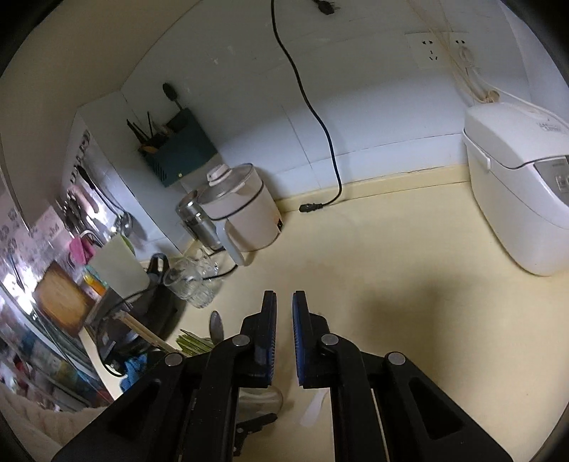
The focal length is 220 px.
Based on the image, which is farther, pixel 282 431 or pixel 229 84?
pixel 229 84

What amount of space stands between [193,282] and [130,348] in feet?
0.795

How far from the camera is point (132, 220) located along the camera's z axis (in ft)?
2.086

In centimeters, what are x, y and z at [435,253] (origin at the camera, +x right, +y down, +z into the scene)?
(27.2, 1.8, 32.0)

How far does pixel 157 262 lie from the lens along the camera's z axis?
0.599m

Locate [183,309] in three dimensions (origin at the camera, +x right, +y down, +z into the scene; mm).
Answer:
(-263, 178, 528)

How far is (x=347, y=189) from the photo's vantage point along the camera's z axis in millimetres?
537

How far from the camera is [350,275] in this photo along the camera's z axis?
38.2 centimetres

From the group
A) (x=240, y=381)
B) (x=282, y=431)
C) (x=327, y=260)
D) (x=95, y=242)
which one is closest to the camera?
(x=240, y=381)

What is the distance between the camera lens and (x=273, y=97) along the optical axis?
16.74 inches

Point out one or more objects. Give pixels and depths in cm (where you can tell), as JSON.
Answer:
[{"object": "white rice cooker", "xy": [522, 199]}, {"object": "utensils", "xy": [216, 326]}, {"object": "white electric kettle", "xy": [242, 213], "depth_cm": 49.1}, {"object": "loose black power cord", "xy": [312, 206]}, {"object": "cream counter", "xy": [373, 267], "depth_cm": 37.0}, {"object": "steel cup", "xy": [195, 220], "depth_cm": 59.6}]

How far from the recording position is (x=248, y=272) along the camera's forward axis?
52.6 cm

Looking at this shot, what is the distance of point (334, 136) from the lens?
1.494ft

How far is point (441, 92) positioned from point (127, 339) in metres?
0.907

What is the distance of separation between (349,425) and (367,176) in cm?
54.7

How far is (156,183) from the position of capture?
0.604 meters

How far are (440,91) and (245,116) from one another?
0.468 meters

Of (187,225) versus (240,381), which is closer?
(240,381)
